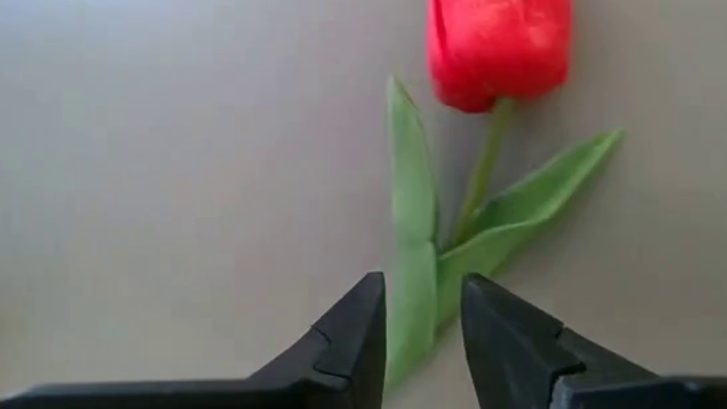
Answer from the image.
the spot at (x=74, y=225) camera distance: 24 centimetres.
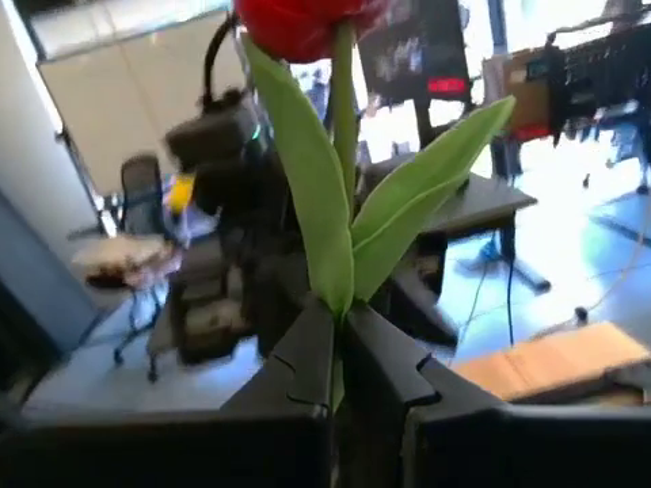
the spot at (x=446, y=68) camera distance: 77 centimetres.
